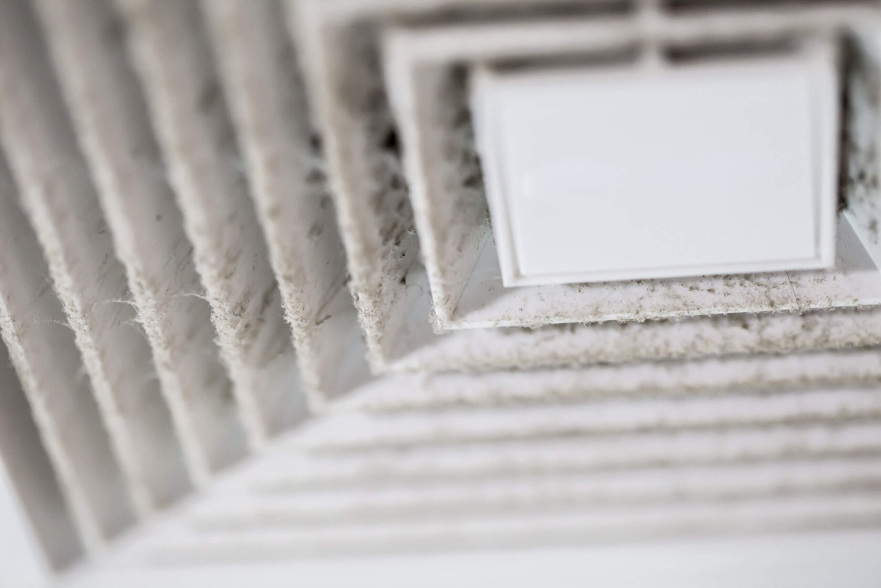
Work out how long the white square insert is. Report lengths in meters.

0.073

What's the z-distance of the white square insert from the camera, in meters?

0.240

